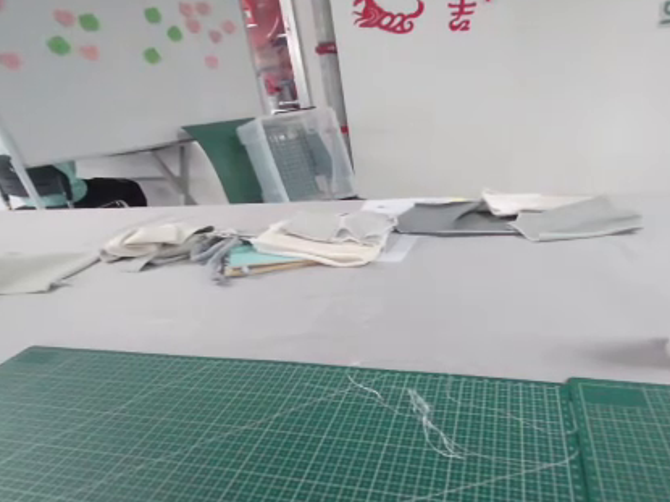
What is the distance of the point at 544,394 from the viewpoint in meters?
0.412

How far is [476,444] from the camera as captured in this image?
36.1cm

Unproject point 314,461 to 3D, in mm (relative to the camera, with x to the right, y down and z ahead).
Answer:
(-15, 214, 365)

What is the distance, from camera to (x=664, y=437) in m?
0.348

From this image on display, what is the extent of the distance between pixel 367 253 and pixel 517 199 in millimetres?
341

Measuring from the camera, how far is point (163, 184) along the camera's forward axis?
410.7 centimetres

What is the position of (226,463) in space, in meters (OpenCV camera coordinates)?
(-0.085, 0.220, 0.375)

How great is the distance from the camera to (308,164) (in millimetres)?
2856

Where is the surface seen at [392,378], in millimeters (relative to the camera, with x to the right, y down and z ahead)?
(56, 161, 461)

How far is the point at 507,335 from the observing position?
53.1 cm

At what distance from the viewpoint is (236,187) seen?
2.553 meters

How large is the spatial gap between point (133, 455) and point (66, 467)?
0.056 meters

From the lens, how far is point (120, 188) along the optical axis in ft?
14.771

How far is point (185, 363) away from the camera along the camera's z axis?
54.7 centimetres
